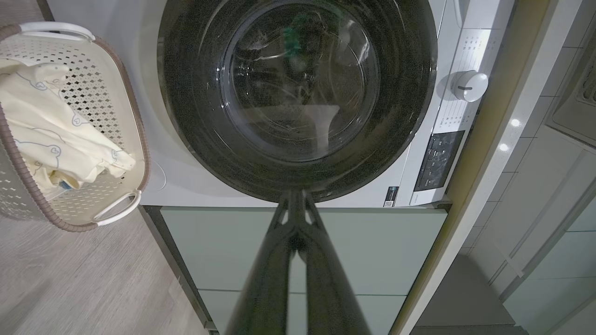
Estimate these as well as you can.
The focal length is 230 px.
Prompt: Which is at a greater distance from the camera, point (x=531, y=60) or point (x=194, y=227)?
Response: point (x=194, y=227)

Prompt: Depth order question: does point (x=366, y=258) come after point (x=126, y=166) going away from the camera? Yes or no?
Response: yes

Prompt: Based on this photo, what's the distance between point (x=109, y=321) and point (x=194, y=227)? Round it. Say it as you would aloud.
Response: thirty-two centimetres

